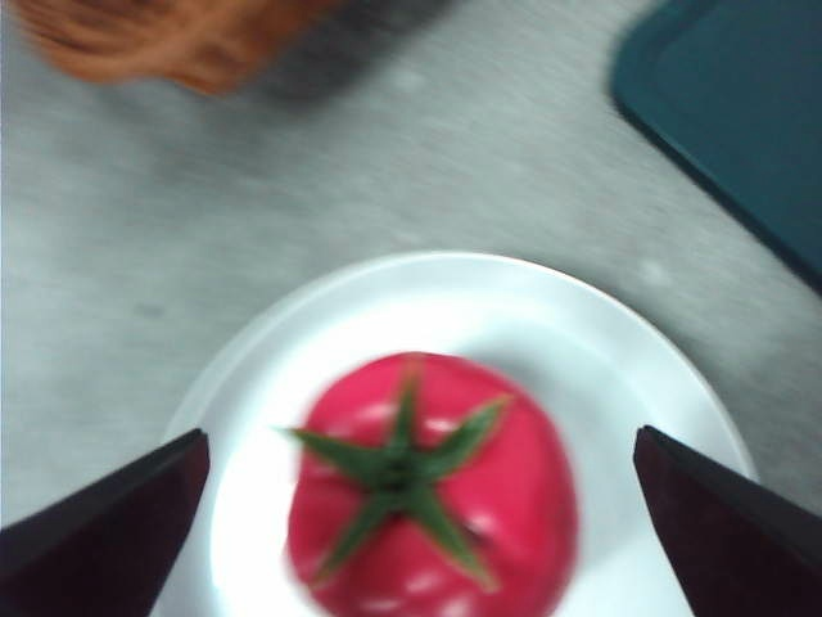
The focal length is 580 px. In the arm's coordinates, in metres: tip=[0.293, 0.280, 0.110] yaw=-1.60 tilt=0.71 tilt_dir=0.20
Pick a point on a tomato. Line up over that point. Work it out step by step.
Tomato: pixel (430, 489)
Where the gripper would land: (433, 449)
Gap right in the image ≈ 0.000 m
Gap up in the image ≈ -0.009 m
Image right, in the arm's axes = (cos(yaw), sin(yaw)) = (cos(-1.60), sin(-1.60)) = (-0.029, -1.000)
Image up, in the arm's axes = (-sin(yaw), cos(yaw)) = (1.000, -0.029)
Move = gap right × image right + gap up × image up = 0.000 × (-0.029, -1.000) + (-0.009) × (1.000, -0.029) = (-0.009, 0.000) m
Goal = tip + move = (0.293, 0.280) + (-0.009, 0.000) = (0.284, 0.280) m
Length of the move = √((-0.009)² + 0.000²) = 0.009 m
Lined up to begin with (within 0.02 m)? 0.009 < 0.02, so yes
